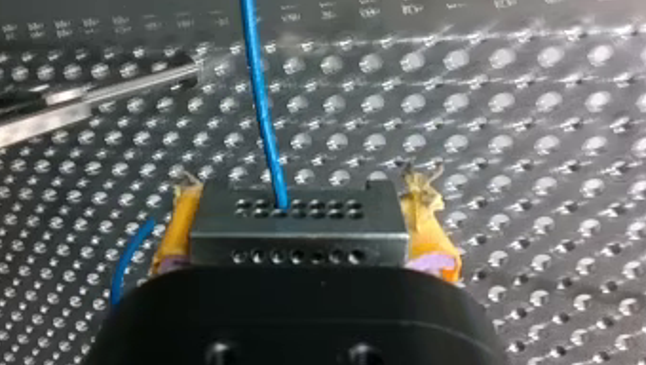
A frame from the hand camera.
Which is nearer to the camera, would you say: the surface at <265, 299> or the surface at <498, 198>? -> surface at <265, 299>
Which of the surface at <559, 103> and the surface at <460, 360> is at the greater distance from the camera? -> surface at <559, 103>
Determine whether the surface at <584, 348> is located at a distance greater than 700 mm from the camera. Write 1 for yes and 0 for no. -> 0
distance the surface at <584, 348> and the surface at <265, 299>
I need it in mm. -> 272
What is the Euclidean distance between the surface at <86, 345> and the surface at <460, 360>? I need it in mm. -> 392
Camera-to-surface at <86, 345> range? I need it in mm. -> 404
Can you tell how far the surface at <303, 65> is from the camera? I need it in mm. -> 292
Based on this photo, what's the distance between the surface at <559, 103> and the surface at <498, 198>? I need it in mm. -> 53
